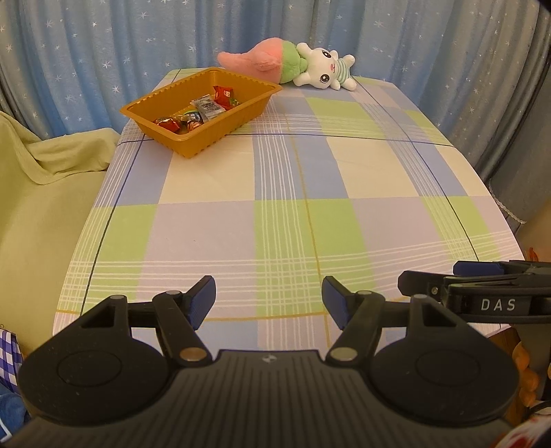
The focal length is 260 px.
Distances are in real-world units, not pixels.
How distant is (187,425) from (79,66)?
3.907 ft

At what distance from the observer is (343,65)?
2.051ft

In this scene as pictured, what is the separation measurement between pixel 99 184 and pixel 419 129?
43.11 inches

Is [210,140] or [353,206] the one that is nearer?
[353,206]

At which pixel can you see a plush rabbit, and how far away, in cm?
(293,65), 57.5 cm

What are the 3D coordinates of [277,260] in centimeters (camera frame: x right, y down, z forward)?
(1.0, 5.2, 31.5)

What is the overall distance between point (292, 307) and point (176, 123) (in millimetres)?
389

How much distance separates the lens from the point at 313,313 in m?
0.27

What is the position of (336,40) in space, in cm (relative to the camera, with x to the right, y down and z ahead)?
(24.1, -64.6, 74.7)

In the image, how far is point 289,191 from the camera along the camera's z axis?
39.1cm

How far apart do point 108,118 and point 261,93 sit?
76.5 cm

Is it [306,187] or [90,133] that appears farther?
[90,133]

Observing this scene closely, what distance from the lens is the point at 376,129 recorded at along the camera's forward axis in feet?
1.75

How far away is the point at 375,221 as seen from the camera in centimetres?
36.5

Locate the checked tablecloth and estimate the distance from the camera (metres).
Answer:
(276, 207), 0.370 metres

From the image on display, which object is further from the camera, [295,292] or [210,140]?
[210,140]

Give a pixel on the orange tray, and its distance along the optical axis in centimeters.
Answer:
[201, 109], 46.9 centimeters

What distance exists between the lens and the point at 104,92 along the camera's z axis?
0.76 metres

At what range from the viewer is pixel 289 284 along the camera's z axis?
29.5cm

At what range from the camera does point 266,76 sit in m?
0.59
